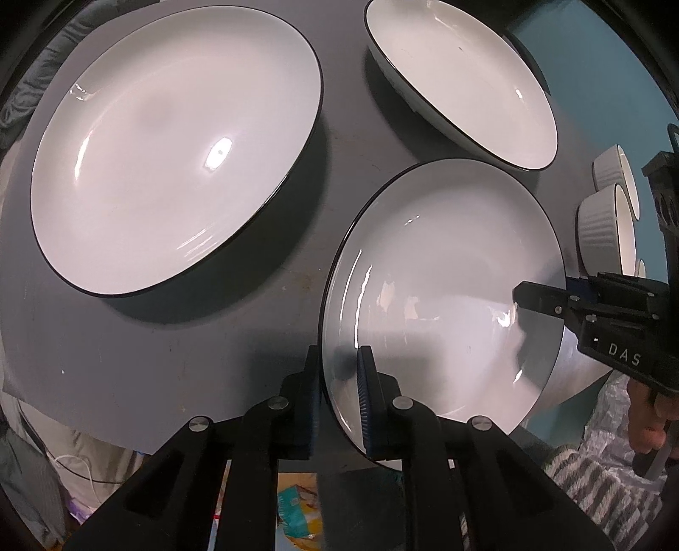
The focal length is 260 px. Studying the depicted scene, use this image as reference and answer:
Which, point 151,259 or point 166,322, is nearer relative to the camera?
point 151,259

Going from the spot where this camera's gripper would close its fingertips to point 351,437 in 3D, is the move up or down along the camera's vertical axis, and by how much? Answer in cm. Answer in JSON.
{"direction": "down", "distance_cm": 3.5}

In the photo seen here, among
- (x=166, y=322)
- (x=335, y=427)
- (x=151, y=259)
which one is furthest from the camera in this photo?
(x=335, y=427)

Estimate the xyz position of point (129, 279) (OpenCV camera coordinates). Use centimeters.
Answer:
(-8.6, -0.3, 8.2)

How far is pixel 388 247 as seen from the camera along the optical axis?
122 mm

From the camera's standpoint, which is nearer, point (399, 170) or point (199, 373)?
point (199, 373)

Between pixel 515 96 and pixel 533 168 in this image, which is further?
pixel 515 96

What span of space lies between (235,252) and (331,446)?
0.122 meters

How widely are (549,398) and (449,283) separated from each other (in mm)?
211

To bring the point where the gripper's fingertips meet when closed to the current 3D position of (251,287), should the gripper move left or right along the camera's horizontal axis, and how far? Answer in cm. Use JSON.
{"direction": "left", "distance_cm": 4.3}

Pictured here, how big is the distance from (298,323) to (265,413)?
0.065 metres

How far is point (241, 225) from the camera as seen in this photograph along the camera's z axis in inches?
3.51

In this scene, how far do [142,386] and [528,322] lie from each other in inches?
9.69

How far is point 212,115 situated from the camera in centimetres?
10.2

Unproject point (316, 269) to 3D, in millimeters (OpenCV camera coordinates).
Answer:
(-11, -8, 133)

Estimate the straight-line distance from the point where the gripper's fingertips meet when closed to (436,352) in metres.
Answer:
0.056

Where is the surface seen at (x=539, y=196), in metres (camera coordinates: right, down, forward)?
(0.179, -0.080, 0.173)

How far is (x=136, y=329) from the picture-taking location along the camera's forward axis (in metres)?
0.109

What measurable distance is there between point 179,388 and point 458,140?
202mm

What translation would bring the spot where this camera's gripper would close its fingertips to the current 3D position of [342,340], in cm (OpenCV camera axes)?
(0.2, -1.1, -1.6)

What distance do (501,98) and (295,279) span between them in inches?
8.53

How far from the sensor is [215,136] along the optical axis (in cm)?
10.4

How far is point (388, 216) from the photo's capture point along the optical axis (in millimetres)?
113

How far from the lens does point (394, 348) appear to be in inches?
5.08

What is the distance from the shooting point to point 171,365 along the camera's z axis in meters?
0.115

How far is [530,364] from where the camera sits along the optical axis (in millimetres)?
139

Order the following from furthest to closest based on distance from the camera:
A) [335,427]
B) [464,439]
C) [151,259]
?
[335,427] → [151,259] → [464,439]
